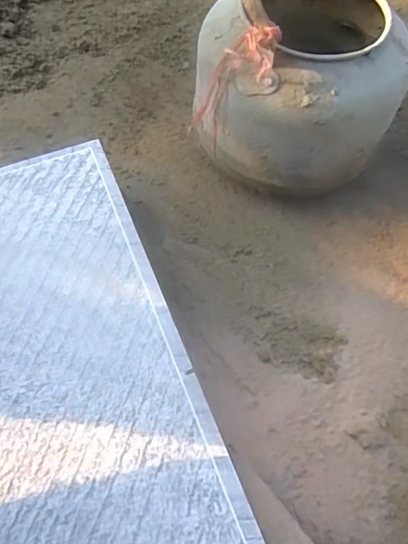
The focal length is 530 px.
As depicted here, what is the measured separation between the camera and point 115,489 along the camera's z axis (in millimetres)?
433

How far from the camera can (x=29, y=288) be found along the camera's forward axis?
1.694 feet

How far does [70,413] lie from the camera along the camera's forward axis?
1.510 ft

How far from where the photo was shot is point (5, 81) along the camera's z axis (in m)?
0.729

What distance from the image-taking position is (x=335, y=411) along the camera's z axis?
53.1 cm

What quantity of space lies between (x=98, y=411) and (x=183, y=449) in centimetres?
7.7

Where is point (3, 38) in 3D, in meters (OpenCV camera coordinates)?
(-0.303, -0.352, 0.758)

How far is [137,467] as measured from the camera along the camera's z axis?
440 millimetres

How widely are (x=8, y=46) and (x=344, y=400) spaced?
666 millimetres

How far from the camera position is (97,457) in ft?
1.456

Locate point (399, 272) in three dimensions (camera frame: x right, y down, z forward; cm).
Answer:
(21.5, -0.1, 59.8)

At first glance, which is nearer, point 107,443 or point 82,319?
point 107,443

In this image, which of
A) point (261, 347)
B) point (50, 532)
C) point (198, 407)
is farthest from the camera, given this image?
point (261, 347)

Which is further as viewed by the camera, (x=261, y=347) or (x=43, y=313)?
(x=261, y=347)

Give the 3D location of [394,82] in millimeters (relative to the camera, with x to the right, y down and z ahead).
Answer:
(188, -187, 513)

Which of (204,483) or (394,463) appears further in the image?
(394,463)

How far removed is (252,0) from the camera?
0.435 metres

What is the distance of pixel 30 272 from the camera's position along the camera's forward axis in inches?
20.69

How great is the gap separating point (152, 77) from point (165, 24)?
119 mm

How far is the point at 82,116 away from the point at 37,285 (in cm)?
29.5

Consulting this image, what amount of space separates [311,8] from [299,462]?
0.524m

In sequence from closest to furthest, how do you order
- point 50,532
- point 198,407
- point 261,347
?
point 50,532 → point 198,407 → point 261,347

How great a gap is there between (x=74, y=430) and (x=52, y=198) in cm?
24.6
